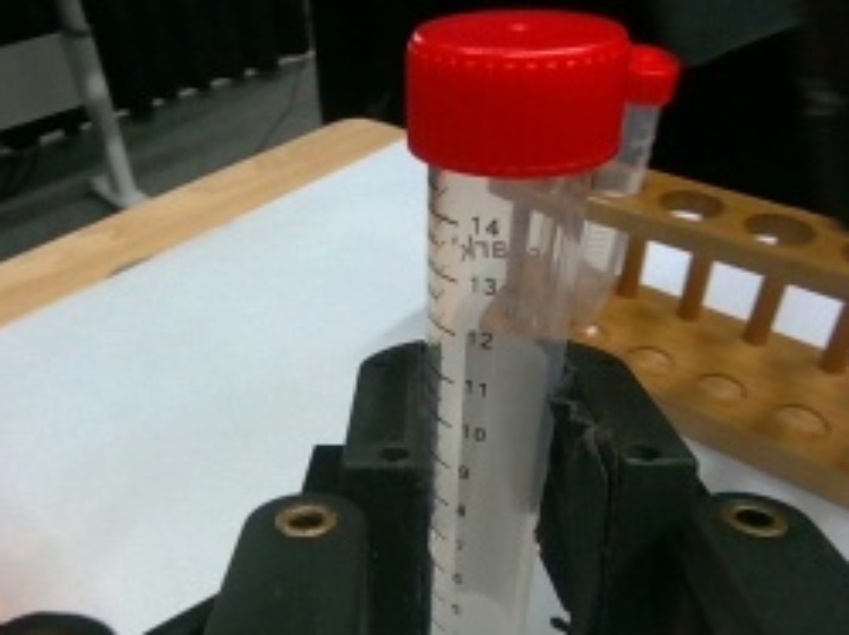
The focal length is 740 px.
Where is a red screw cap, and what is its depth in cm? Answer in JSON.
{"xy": [514, 69], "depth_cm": 5.5}
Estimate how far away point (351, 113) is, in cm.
147.1
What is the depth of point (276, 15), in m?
2.323
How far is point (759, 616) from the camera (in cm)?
5.7
